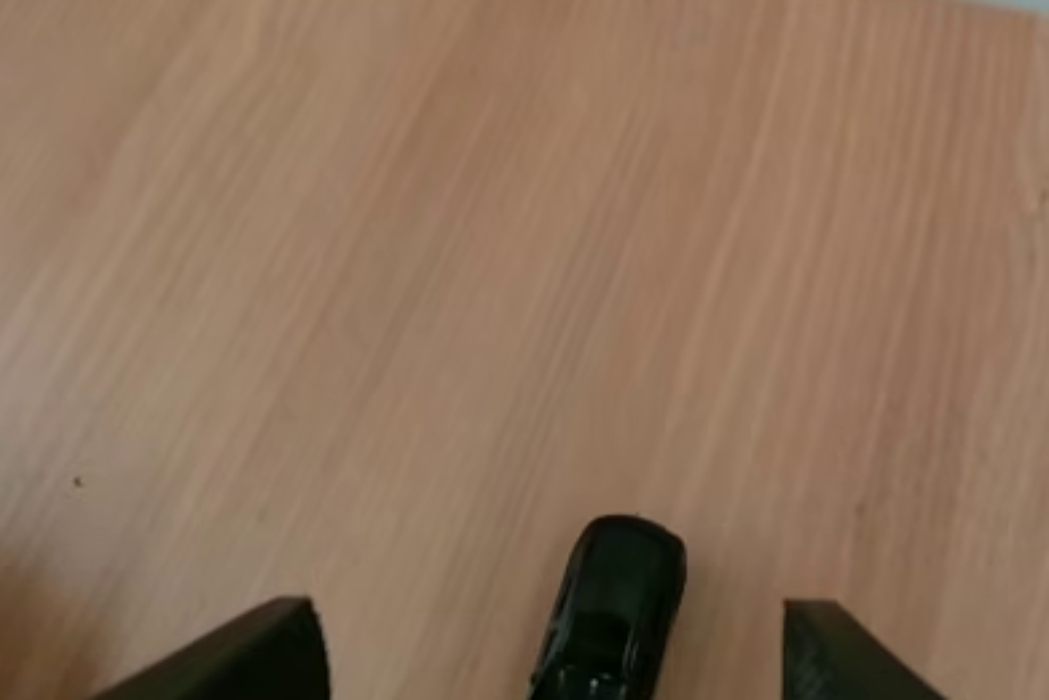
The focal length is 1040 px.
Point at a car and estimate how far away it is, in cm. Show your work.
Position in the image: (599, 663)
Opposite edges: (540, 651), (656, 683)
Apparent size = √((656 − 540)² + (683 − 651)²) = 120 px
Physical size ≈ 2.7 cm
Depth = focal length × physical size ÷ apparent size = 1040 × 2.7 ÷ 120 = 23.4 cm
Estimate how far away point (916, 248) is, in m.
0.301
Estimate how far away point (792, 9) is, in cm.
34.2
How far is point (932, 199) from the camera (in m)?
0.308
